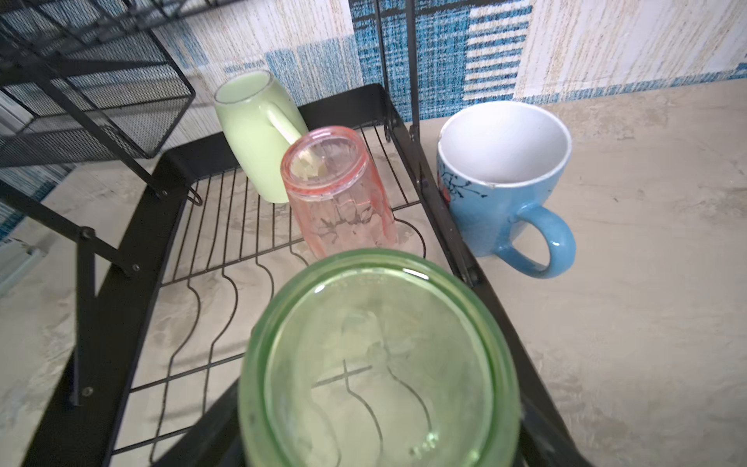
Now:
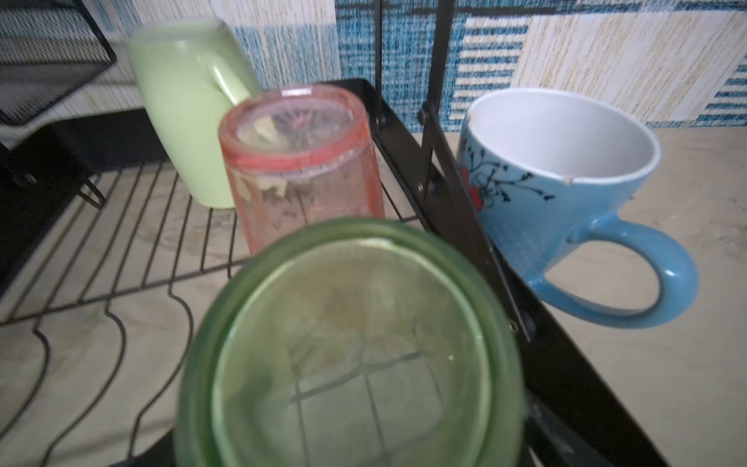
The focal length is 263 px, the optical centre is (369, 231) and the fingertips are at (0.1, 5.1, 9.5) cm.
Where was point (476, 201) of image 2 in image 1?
[447, 195]
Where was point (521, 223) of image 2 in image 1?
[474, 211]
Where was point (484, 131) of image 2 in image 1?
[448, 148]
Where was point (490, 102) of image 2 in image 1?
[457, 120]
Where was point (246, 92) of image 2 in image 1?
[290, 124]
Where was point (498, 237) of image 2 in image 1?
[464, 219]
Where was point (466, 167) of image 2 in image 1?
[439, 172]
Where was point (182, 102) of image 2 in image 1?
[251, 138]
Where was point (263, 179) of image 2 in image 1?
[308, 199]
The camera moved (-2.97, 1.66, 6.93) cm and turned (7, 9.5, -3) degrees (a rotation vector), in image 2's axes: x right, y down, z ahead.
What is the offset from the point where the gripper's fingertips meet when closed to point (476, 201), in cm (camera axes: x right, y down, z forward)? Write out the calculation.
In image 1: (447, 195)
Lens distortion: small
Without the rotation = (447, 195) rotated by (-7, -9.5, 3) degrees = (402, 231)
Shift in x = 402 - 476 = -74 px
Pixels from centre = 402 - 369 = 33 px
Depth = (focal length * move right - pixels from centre * move ahead) / shift = (263 * (-2.97) - 33 * 6.93) / (-74) = (-781.11 - 228.69) / (-74) = -1009.8 / (-74) = 13.6 cm
Right of the camera ~ 5.6 cm
Down from the camera ~ -1.4 cm
Offset = (right, down, depth) - fingertips = (5.6, -1.4, 13.6) - (0.1, 5.1, 9.5) = (5.5, -6.5, 4.1) cm
Between the fingers? no
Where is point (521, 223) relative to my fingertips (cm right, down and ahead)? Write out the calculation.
In image 1: (474, 211)
Lens distortion: small
Without the rotation = (474, 211) rotated by (-7, -9.5, 3) degrees = (426, 248)
Shift in x = 426 - 521 = -95 px
Pixels from centre = 426 - 369 = 57 px
Depth = (focal length * move right - pixels from centre * move ahead) / shift = (263 * (-2.97) - 57 * 6.93) / (-95) = (-781.11 - 395.01) / (-95) = -1176.12 / (-95) = 12.4 cm
Right of the camera = (x - centre x) * depth / focal length = (521 - 369) * 12.4 / 263 = 7.2 cm
Down from the camera = (y - centre y) * depth / focal length = (223 - 231) * 12.4 / 263 = -0.4 cm
Offset = (right, down, depth) - fingertips = (7.2, -0.4, 12.4) - (0.1, 5.1, 9.5) = (7.1, -5.5, 2.9) cm
Between the fingers? no
